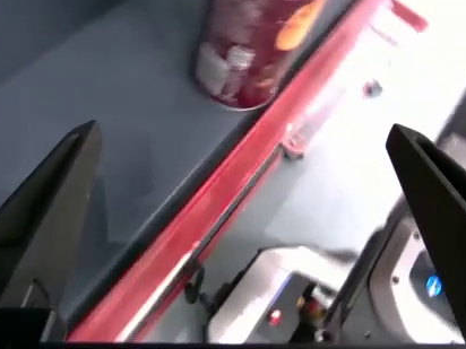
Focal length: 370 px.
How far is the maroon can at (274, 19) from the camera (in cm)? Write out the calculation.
Actual span ≈ 6.0 cm
Edges: (211, 1), (310, 30)
Apparent span = √((310 - 211)² + (30 - 1)²) = 103 px
Distance = focal length · actual span / apparent span = 370 · 6.0 / 103 = 21.6 cm
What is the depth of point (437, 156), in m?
0.110
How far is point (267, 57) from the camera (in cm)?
22.6
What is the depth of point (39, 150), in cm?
23.1
